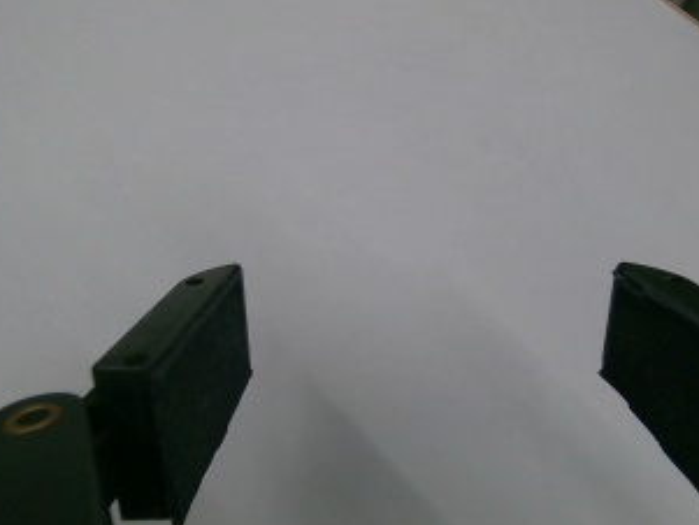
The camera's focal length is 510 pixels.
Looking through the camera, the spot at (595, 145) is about 0.240 meters away.
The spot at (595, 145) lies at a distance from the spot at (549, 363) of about 0.128 meters.
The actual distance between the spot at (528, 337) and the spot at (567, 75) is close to 0.168 meters.
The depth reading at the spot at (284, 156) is 0.186 meters.
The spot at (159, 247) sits 0.156 meters from the camera.
